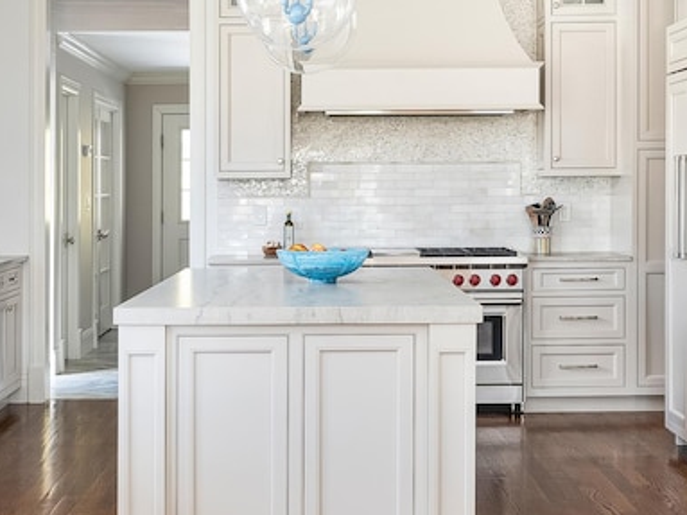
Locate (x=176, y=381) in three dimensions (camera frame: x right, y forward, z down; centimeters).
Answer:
(-52, 342, 39)

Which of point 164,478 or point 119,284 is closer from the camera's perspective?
point 164,478

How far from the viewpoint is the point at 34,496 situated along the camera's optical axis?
4.50 m

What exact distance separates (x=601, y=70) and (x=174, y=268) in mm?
5712

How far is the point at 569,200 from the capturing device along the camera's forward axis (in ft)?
22.1

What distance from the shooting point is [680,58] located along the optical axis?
5.17m

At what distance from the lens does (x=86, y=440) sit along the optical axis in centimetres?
551

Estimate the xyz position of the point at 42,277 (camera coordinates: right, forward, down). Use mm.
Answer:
(-1813, 6509, 119)

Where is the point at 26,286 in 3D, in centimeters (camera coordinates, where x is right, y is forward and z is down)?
(-190, 646, 17)

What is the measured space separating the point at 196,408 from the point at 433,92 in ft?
10.6

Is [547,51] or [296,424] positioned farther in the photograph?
[547,51]

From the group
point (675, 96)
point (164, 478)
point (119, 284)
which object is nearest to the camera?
point (164, 478)

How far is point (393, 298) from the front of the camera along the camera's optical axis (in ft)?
11.7

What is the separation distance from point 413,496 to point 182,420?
0.77 metres

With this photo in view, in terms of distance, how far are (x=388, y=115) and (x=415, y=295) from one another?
319 centimetres

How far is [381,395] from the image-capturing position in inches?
136

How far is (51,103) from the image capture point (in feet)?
21.7

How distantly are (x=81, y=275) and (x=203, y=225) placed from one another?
2725 millimetres

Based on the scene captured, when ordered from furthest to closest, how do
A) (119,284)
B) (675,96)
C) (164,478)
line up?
(119,284) > (675,96) > (164,478)

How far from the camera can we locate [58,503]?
4388 millimetres

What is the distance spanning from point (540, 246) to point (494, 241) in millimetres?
298

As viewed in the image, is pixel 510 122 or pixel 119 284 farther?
pixel 119 284

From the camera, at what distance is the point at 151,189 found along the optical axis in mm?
11000
